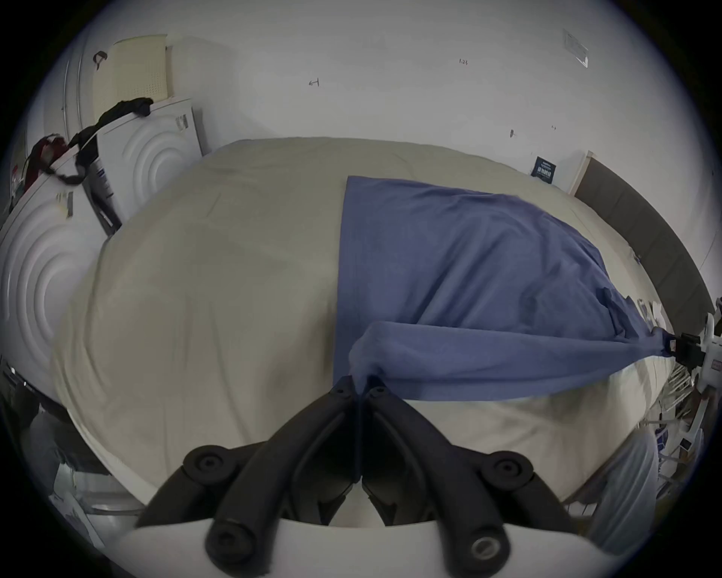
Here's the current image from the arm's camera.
Depth of point column 327, row 417 from the viewer? (in inches) No need to be exact. Reply in plain English. -> 3 in from the camera.
Find the real distance, not the image one, between point column 327, row 417 and point column 189, row 273. (in inches) No need to be exact. Reply in plain English. -> About 11 in.
Tell me which of point column 252, row 401 and point column 321, row 241 is more distant from the lens. Reply in plain English. -> Point column 321, row 241 is the more distant one.
If I'm looking through this camera, how far away is point column 189, row 273? (in inches) No need to be exact. Reply in plain English. -> Estimated at 9 in.
